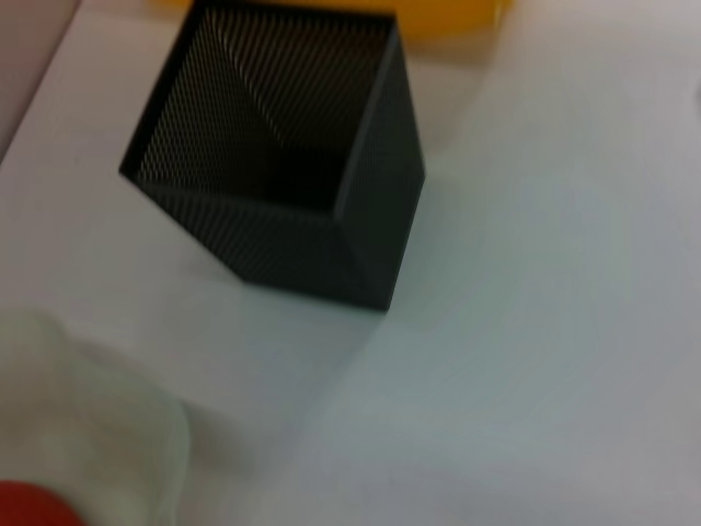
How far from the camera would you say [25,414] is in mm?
290

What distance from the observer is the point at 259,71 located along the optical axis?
26.2 centimetres

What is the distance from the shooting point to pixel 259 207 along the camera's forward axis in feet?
0.656

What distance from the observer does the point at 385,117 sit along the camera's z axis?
220 mm

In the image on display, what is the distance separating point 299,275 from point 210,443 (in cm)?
8.3

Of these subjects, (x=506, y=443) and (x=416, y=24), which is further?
(x=416, y=24)

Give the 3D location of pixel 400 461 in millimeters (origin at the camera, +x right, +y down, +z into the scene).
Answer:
(23, 77, 264)

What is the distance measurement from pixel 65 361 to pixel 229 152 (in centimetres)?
10.4

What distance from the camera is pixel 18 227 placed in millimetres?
343

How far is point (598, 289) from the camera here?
27.3 cm

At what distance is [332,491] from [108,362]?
0.119m

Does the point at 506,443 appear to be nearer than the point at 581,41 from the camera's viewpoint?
Yes

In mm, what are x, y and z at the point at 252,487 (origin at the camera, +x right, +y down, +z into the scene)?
(-37, 90, 273)

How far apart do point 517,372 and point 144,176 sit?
0.525 feet

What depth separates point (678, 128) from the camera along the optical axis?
291mm

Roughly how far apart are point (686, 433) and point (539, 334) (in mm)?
62

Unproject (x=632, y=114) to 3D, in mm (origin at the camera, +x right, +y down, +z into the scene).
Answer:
(128, -67, 298)

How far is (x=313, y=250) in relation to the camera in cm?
22.7

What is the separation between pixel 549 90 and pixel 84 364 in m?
0.233

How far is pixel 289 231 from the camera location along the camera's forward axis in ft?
0.703

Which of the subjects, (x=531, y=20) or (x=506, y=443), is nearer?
(x=506, y=443)
